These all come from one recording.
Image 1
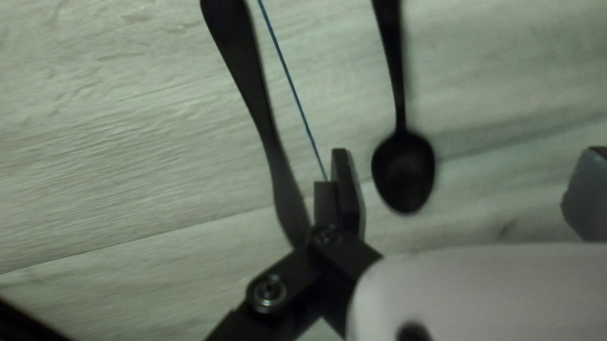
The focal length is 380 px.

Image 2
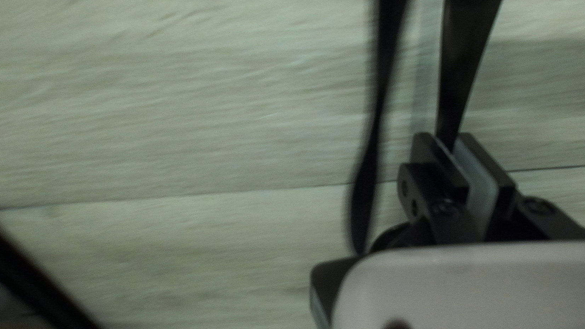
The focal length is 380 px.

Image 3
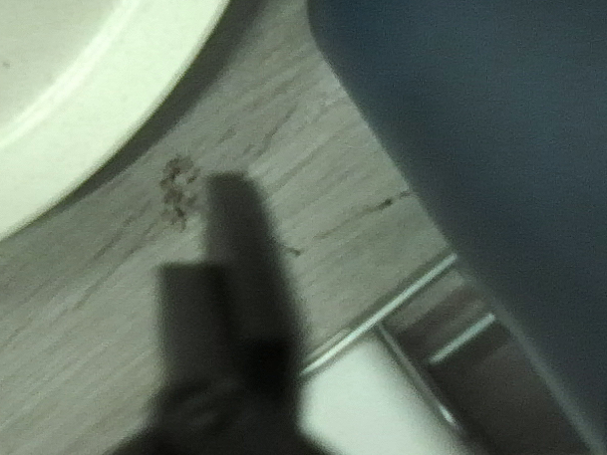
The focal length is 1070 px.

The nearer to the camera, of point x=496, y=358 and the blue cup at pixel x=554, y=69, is the blue cup at pixel x=554, y=69.
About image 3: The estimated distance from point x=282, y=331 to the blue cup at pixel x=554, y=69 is 6.5 centimetres.
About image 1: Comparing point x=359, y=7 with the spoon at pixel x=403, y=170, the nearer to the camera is point x=359, y=7.
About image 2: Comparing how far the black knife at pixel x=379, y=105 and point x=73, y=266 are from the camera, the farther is point x=73, y=266.
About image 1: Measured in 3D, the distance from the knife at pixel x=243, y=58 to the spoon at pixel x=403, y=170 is 13.2 centimetres.
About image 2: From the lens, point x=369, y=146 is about 23.5 centimetres away.
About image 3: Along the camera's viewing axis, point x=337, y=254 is 31.1 centimetres out.
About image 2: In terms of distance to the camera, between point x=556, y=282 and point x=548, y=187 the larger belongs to point x=548, y=187.
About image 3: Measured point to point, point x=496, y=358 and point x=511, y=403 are 2.1 centimetres apart.
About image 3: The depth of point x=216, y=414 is 11.2 centimetres.
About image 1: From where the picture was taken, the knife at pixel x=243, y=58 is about 19.8 centimetres away.
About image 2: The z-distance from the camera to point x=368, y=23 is 18.0 centimetres.
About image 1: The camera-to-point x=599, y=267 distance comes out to 8.0 centimetres.
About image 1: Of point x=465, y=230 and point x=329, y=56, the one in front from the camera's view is point x=329, y=56.
